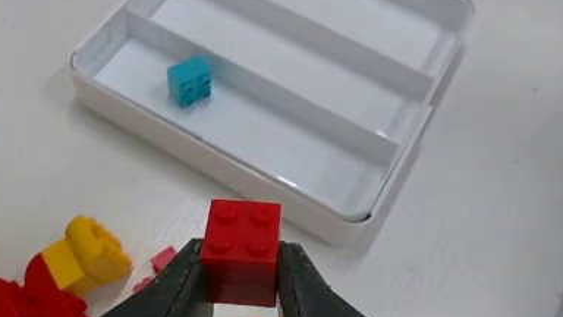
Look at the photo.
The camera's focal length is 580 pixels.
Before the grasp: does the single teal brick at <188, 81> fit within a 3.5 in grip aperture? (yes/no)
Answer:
yes
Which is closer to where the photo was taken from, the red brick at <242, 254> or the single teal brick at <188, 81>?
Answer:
the red brick
